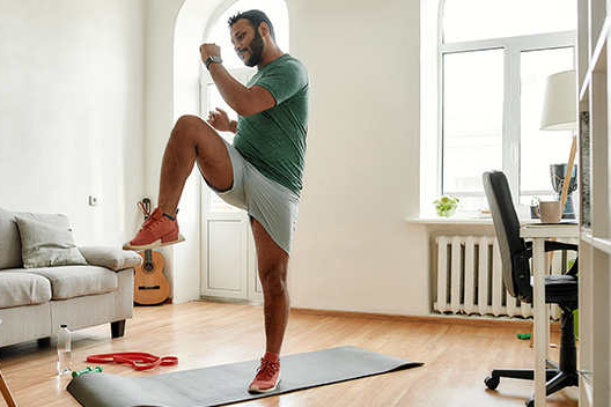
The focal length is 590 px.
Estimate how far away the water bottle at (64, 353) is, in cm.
289.5
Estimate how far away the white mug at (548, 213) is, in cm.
243.9
